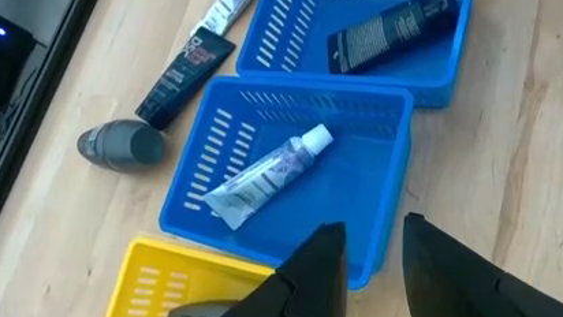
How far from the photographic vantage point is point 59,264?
0.429 meters

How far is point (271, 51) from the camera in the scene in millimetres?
335

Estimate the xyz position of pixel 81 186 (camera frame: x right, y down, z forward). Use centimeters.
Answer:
(-19.2, 2.7, 45.0)

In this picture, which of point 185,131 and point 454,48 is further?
point 185,131

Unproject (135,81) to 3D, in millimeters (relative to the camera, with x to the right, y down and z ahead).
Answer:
(-146, -78, 463)

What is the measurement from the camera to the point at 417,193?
0.277 metres

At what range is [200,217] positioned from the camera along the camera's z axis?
31.9 centimetres

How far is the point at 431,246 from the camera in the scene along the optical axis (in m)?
0.085

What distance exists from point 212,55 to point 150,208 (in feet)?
0.475

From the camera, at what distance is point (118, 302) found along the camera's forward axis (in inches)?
11.83

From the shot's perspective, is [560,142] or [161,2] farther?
[161,2]

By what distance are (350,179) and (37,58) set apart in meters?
2.561

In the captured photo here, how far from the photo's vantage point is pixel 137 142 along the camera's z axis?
37.2cm

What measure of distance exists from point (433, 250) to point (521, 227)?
0.627 feet

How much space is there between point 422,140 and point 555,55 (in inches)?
3.84

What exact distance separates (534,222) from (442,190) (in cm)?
5.6

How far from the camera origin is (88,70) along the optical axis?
20.20 inches

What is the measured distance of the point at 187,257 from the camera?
286 mm

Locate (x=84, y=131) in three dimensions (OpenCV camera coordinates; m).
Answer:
(-0.203, -0.028, 0.480)

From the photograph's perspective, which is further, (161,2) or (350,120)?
(161,2)

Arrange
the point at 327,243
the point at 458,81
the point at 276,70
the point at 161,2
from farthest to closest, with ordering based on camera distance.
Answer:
the point at 161,2 → the point at 276,70 → the point at 458,81 → the point at 327,243

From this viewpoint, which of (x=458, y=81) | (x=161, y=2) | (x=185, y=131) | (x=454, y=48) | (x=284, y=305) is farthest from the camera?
(x=161, y=2)

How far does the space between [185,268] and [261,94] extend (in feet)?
0.442
